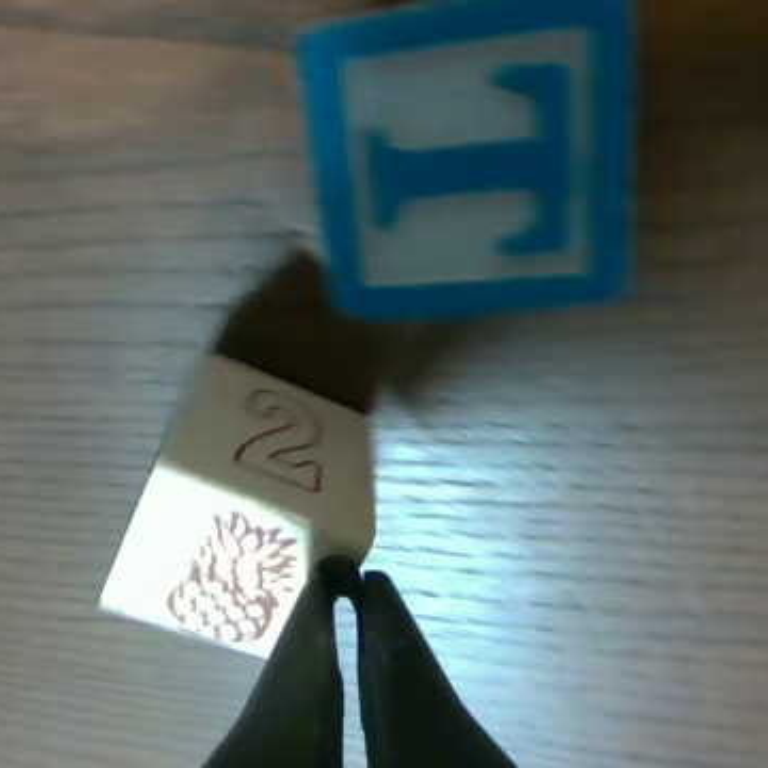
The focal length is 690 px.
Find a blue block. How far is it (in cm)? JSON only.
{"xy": [470, 94], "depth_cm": 6.6}
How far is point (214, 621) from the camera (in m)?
0.102
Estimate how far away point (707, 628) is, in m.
0.119
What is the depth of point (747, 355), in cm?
9.9
